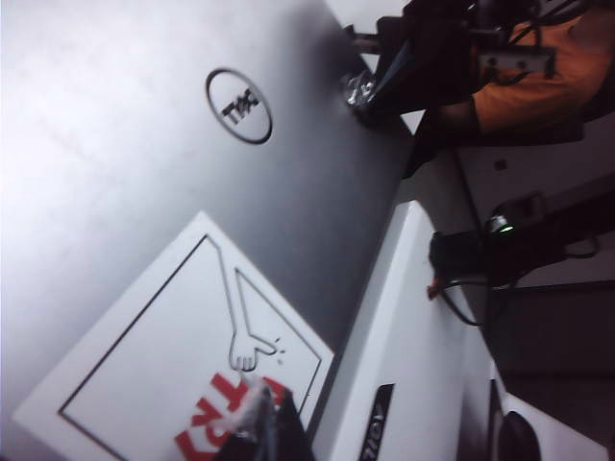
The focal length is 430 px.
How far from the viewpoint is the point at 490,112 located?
1.053 m

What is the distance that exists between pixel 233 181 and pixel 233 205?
15mm

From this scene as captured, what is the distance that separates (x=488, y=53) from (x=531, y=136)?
0.920 m

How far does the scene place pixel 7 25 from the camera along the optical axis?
170 mm

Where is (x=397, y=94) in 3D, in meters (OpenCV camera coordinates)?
(0.058, -0.097, 0.309)

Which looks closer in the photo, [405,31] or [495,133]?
[405,31]

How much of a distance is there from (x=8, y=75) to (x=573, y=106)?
113.2 cm

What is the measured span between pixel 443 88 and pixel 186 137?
186 millimetres

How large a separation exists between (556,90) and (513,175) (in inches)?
81.99

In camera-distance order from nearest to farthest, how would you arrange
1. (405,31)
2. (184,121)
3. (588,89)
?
(184,121) < (405,31) < (588,89)

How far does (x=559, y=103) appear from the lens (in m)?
1.010

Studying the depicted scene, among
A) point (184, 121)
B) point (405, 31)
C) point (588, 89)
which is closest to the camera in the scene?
point (184, 121)

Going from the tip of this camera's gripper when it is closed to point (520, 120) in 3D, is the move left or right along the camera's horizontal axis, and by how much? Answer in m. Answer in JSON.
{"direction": "right", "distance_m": 0.501}

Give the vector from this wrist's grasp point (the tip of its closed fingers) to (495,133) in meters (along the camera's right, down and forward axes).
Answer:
(0.459, -0.283, 1.003)

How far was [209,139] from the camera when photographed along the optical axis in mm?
247

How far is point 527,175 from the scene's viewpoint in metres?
2.878

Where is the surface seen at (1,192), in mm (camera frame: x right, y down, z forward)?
(-114, -14, 159)

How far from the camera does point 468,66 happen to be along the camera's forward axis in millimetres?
305

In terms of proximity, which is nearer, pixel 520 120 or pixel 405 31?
pixel 405 31

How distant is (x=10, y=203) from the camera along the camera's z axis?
6.34 inches

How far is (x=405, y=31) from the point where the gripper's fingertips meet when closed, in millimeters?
296

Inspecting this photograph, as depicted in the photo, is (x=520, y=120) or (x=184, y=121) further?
(x=520, y=120)

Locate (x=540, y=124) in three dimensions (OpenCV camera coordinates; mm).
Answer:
(546, -261, 1066)

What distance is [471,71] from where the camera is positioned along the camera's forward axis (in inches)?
12.10

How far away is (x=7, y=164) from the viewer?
0.532 feet

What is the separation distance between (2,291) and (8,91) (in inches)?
2.98
